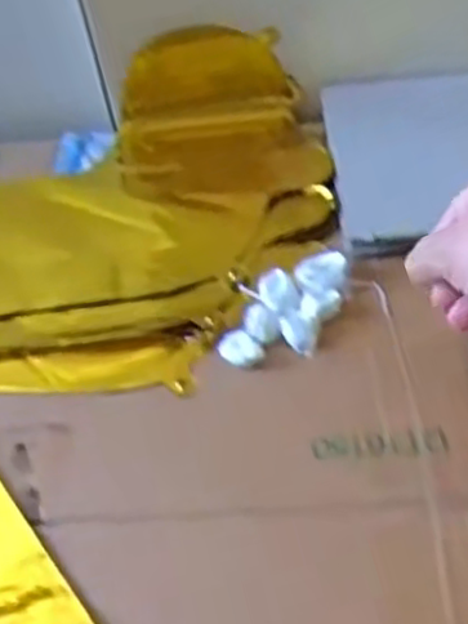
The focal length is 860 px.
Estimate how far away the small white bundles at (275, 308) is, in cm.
46.7
